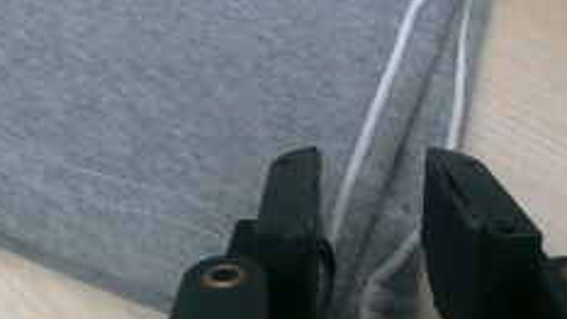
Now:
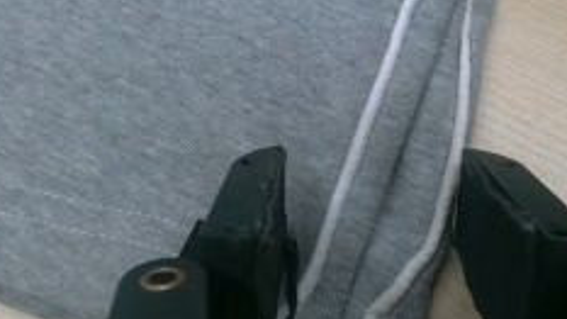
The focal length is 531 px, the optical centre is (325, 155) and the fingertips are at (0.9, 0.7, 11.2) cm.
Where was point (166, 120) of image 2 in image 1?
[192, 107]
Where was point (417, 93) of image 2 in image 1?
[419, 89]
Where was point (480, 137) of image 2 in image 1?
[473, 130]
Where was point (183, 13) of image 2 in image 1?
[208, 13]
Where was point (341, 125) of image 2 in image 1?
[351, 115]
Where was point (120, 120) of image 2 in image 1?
[151, 105]
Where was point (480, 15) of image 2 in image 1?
[476, 21]
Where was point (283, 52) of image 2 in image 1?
[298, 50]
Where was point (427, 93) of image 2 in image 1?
[427, 90]
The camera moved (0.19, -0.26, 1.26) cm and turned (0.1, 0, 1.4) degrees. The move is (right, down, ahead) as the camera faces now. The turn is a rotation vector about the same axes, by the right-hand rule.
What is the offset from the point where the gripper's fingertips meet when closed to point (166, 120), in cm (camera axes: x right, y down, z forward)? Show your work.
Same point in image 1: (192, 107)
Lens distortion: small
Without the rotation = (192, 107) rotated by (-0.1, 0, -1.4) degrees = (191, 111)
Disparity in x = 191 - 166 = 25 px
Pixels from centre = 191 - 325 = -134 px
Depth = (focal length × move right - pixels from centre × move ahead) / disparity = (531 × 0.19 - (-134) × 1.26) / 25 = (100.89 - (-168.84)) / 25 = 269.73 / 25 = 10.8 cm
Right of the camera = (x - centre x) × depth / focal length = (166 - 325) × 10.8 / 531 = -3.2 cm
Down from the camera = (y - centre y) × depth / focal length = (120 - 155) × 10.8 / 531 = -0.7 cm
From the fingertips = (right, down, depth) - fingertips = (-3.2, -0.7, 10.8) - (0.9, 0.7, 11.2) = (-4.1, -1.4, -0.4) cm
Between the fingers? maybe
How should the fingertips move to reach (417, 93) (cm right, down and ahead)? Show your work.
Same point in image 1: (419, 89)
Lens distortion: small
Without the rotation = (419, 89) rotated by (-0.1, 0, -1.4) degrees = (417, 88)
Disparity in y = 88 - 93 = -5 px, too small to triangulate
Estimated depth ≈ 10.8 cm
Right of the camera = (x - centre x) × depth / focal length = (417 - 325) × 10.8 / 531 = 1.9 cm
Down from the camera = (y - centre y) × depth / focal length = (93 - 155) × 10.8 / 531 = -1.3 cm
From the fingertips = (right, down, depth) - fingertips = (1.9, -1.3, 10.8) - (0.9, 0.7, 11.2) = (1.0, -2.0, -0.4) cm
Between the fingers? no
